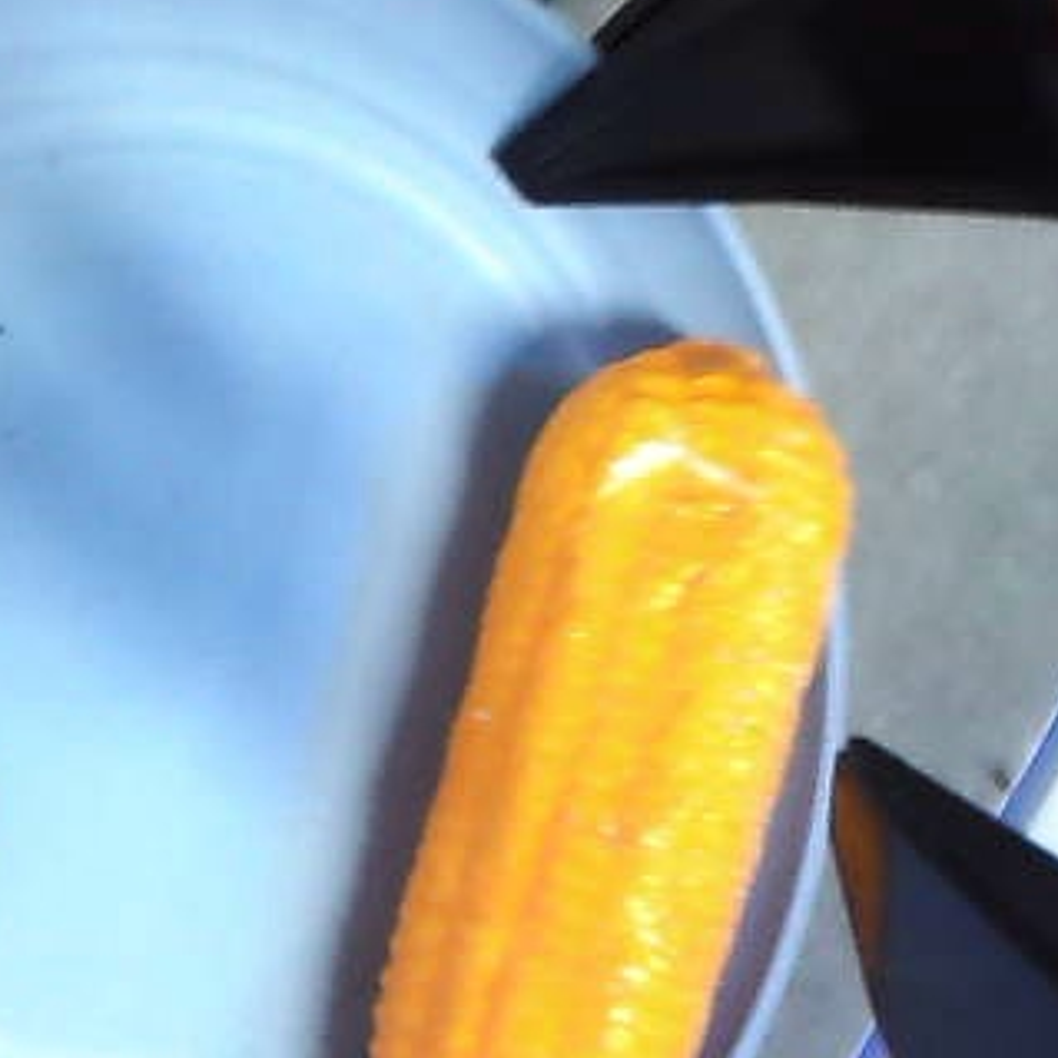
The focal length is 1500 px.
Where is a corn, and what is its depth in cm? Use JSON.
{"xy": [625, 761], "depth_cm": 21.9}
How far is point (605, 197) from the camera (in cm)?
23.0
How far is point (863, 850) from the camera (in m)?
0.113
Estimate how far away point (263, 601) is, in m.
0.237
